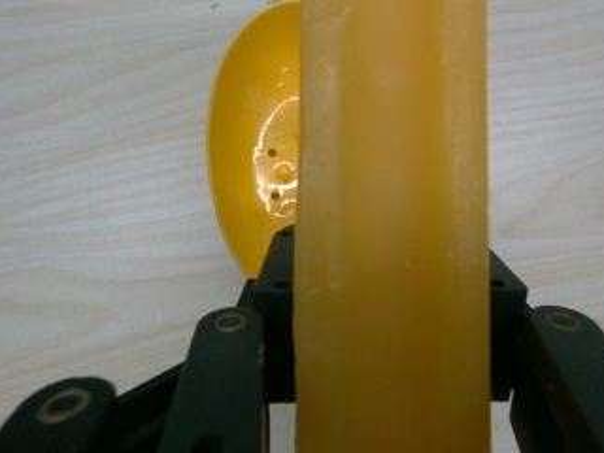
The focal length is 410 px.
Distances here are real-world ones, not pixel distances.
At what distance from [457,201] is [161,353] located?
0.577 feet

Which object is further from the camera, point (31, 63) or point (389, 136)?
point (31, 63)

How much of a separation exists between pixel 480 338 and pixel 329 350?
0.025m

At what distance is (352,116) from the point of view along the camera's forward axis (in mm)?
65

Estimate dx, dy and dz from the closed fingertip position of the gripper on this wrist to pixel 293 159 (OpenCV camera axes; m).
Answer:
(-0.023, -0.038, 0.077)

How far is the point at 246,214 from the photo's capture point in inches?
6.65

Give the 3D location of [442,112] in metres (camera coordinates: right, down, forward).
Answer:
(0.022, -0.018, 0.064)

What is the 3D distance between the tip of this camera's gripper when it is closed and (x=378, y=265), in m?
0.049

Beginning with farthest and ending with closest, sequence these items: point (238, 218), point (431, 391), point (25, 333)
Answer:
point (25, 333) → point (238, 218) → point (431, 391)

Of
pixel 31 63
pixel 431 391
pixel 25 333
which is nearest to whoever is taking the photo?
pixel 431 391

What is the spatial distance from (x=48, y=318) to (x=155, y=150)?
94 millimetres

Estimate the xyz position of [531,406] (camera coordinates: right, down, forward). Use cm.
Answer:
(3.9, 3.1, 6.6)

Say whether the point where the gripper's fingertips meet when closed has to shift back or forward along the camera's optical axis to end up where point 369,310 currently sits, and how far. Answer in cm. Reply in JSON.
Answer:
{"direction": "back", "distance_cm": 4.8}

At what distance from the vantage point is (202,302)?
0.203 metres

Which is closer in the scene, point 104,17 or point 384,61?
point 384,61

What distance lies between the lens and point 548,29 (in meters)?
0.227

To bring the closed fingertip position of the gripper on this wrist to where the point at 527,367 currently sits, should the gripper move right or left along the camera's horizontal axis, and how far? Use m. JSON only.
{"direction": "right", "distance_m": 0.020}

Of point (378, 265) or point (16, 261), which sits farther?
point (16, 261)

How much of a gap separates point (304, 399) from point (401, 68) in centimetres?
5.6

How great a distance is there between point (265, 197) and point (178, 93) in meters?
0.084

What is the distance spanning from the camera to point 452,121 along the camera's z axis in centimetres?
6.4

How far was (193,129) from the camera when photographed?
0.711ft

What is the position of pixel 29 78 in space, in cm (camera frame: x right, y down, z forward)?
(-13.8, -7.6, 22.0)

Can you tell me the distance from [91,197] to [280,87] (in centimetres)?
11.0

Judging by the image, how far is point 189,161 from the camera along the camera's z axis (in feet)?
0.702

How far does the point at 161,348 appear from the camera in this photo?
200mm

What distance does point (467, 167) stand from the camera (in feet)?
0.210
